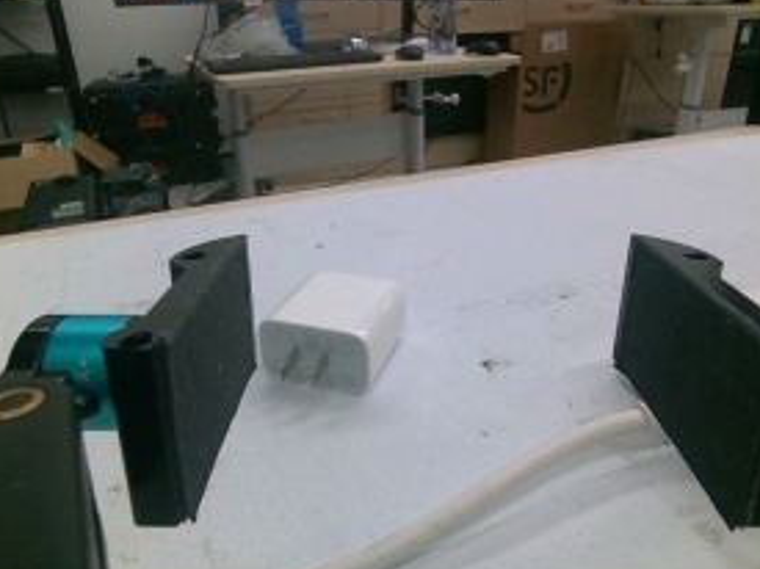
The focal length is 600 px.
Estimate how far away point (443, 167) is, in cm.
285.7
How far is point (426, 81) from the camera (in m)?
2.186
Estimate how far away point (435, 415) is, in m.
0.225
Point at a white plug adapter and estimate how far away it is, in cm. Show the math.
Position in the image: (330, 335)
Endpoints: (271, 316), (395, 341)
Size in pixels = √((395 − 271)² + (341 − 316)²) = 126 px
Real size ≈ 5.2 cm
Distance = focal length × real size / size in pixels = 600 × 5.2 / 126 = 24.8 cm
